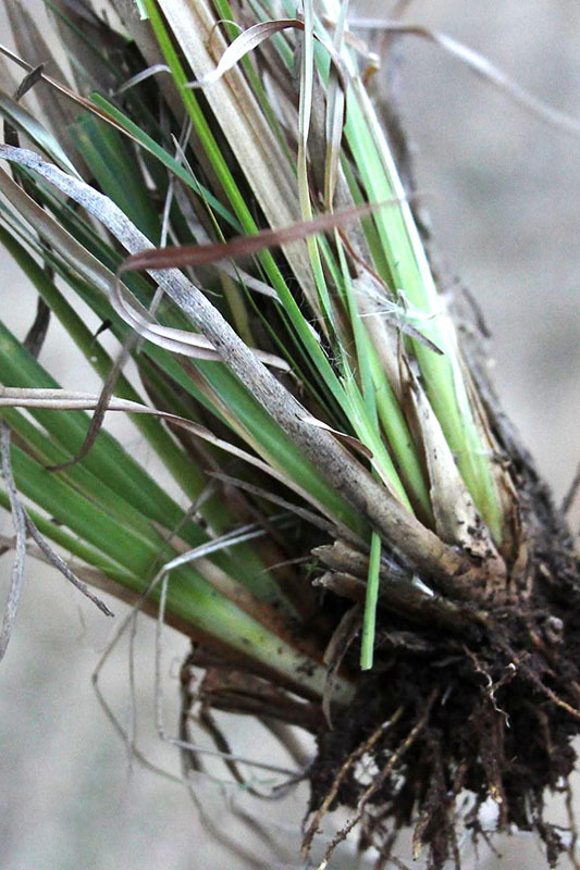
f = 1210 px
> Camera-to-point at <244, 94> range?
34.8 cm.
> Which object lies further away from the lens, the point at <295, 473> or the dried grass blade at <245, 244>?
The point at <295, 473>.
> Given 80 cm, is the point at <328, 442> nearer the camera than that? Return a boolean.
True
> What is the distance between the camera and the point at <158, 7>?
33.8 cm.
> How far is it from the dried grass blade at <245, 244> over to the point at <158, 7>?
12.6 cm.
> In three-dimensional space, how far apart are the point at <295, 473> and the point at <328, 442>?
2.4 cm.
